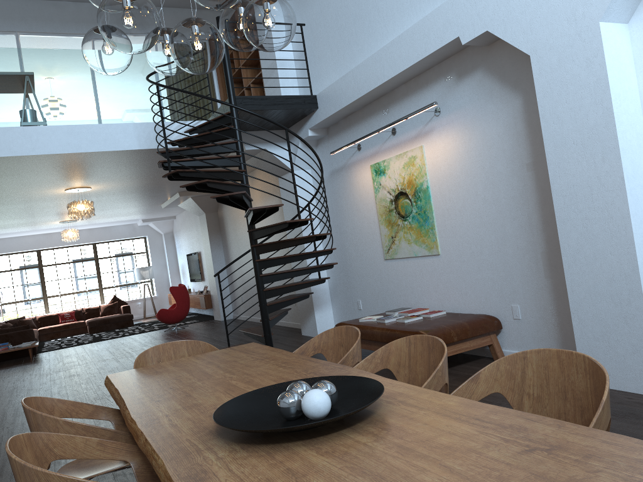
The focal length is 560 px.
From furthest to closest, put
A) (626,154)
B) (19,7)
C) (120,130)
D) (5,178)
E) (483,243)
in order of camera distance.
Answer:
1. (19,7)
2. (5,178)
3. (120,130)
4. (483,243)
5. (626,154)

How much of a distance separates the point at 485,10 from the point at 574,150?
57.5 inches

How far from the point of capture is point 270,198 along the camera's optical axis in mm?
10101

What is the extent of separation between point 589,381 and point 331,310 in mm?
6692

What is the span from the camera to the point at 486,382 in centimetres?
215

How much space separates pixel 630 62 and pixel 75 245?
53.6 ft

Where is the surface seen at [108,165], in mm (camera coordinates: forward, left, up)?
(8135, 3114, 1105)

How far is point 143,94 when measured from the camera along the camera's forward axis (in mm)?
7543

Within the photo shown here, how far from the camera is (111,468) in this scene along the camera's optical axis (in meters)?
2.60

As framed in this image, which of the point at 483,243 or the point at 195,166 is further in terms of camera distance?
the point at 195,166

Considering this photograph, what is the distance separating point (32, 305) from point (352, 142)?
1356 cm

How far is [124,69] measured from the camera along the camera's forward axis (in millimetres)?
2792

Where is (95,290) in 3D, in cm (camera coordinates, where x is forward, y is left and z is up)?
(1726, 700, -153)

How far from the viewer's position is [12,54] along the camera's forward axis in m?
6.88

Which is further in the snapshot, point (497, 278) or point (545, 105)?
point (497, 278)

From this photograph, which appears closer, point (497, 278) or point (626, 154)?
point (626, 154)

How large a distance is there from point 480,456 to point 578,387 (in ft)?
2.39

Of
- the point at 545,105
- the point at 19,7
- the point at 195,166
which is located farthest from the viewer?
the point at 19,7

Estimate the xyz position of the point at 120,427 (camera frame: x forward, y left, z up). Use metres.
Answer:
(2.99, 1.08, -1.00)

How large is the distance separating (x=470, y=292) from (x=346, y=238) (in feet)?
8.23

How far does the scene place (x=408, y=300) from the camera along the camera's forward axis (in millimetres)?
6662

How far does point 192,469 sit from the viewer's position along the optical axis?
159 centimetres

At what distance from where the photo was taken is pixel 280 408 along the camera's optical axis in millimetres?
1862
